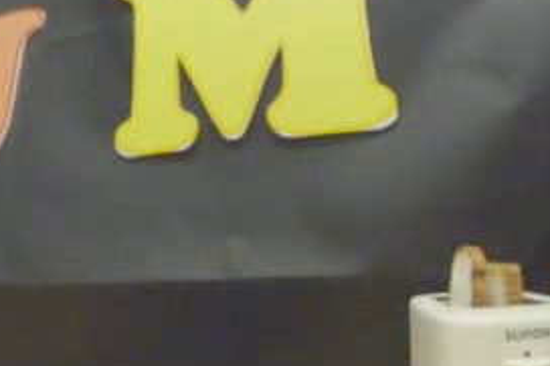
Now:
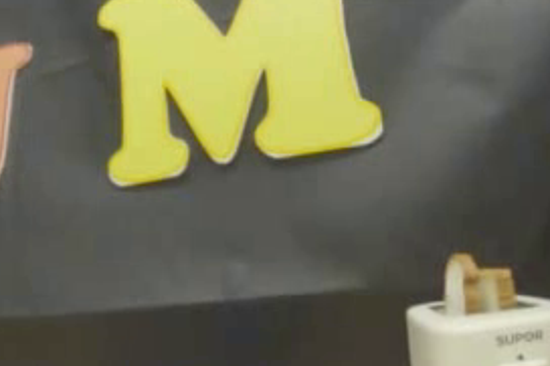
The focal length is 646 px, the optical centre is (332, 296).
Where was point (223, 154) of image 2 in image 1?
[233, 131]
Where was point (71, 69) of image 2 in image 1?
[84, 38]
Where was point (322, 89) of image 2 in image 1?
[338, 72]
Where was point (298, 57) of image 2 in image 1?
[316, 38]
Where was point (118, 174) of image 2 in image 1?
[124, 145]
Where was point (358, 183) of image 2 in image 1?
[368, 168]
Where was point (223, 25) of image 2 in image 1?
[242, 1]
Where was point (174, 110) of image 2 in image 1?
[186, 84]
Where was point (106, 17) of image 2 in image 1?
out of view
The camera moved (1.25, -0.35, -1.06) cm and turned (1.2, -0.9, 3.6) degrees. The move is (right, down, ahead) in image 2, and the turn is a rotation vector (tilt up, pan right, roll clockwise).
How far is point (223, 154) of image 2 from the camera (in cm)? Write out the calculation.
Match in image 1: (233, 131)
Lens distortion: too large to triangulate
Estimated depth ≈ 77.1 cm
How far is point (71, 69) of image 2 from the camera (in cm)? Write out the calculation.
Match in image 1: (84, 38)
Lens distortion: too large to triangulate
Estimated depth ≈ 84.0 cm
